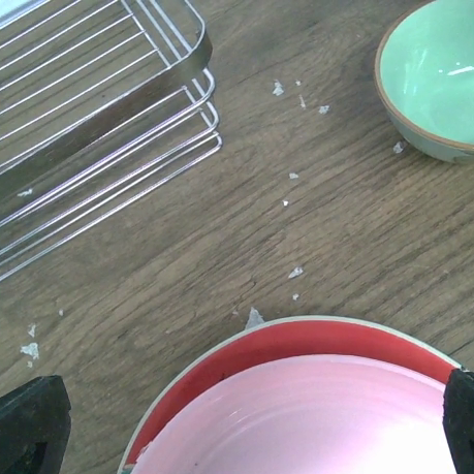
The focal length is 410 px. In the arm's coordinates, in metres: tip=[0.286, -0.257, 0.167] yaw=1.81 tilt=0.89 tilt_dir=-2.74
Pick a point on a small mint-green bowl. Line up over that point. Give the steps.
Small mint-green bowl: pixel (472, 93)
Where the gripper would land: (300, 418)
Gap right in the picture ≈ 0.125 m
Gap up in the picture ≈ 0.202 m
Picture right, in the arm's axes = (cos(yaw), sin(yaw)) = (cos(1.81), sin(1.81)) = (-0.237, 0.972)
Picture up, in the arm's axes = (-sin(yaw), cos(yaw)) = (-0.972, -0.237)
Move = gap right · picture right + gap up · picture up = 0.125 · (-0.237, 0.972) + 0.202 · (-0.972, -0.237) = (-0.226, 0.074) m
Goal = tip + move = (0.286, -0.257) + (-0.226, 0.074) = (0.060, -0.183) m
Length of the move = √((-0.226)² + 0.074²) = 0.238 m
Already lined up (within 0.02 m)? 0.238 ≥ 0.02, so no
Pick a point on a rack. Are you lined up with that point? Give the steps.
Rack: pixel (64, 108)
Where the gripper would land: (300, 418)
Gap right in the picture ≈ -0.211 m
Gap up in the picture ≈ 0.273 m
Picture right, in the arm's axes = (cos(yaw), sin(yaw)) = (cos(1.81), sin(1.81)) = (-0.237, 0.972)
Picture up, in the arm's axes = (-sin(yaw), cos(yaw)) = (-0.972, -0.237)
Move = gap right · picture right + gap up · picture up = -0.211 · (-0.237, 0.972) + 0.273 · (-0.972, -0.237) = (-0.215, -0.270) m
Goal = tip + move = (0.286, -0.257) + (-0.215, -0.270) = (0.071, -0.527) m
Length of the move = √((-0.215)² + (-0.270)²) = 0.345 m
Lined up (within 0.02 m)? 0.345 ≥ 0.02, so no
